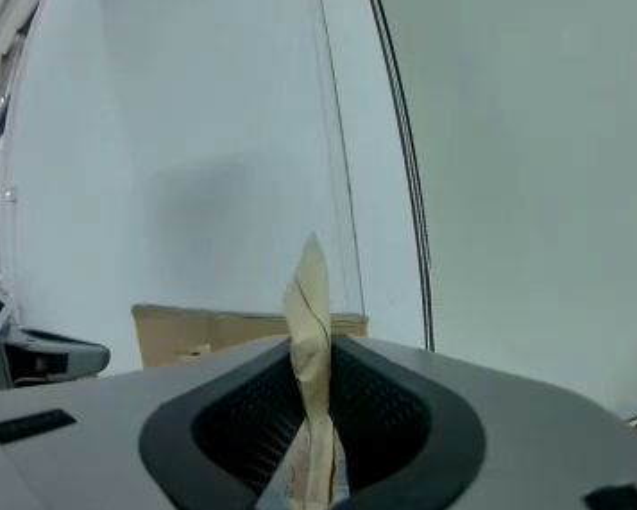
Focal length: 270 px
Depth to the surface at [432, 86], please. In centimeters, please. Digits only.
49.2

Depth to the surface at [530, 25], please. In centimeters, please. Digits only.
38.6

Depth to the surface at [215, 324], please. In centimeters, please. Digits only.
55.5

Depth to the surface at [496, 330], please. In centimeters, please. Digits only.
52.1

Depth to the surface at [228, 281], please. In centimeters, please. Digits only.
56.5

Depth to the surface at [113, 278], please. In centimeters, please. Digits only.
71.6

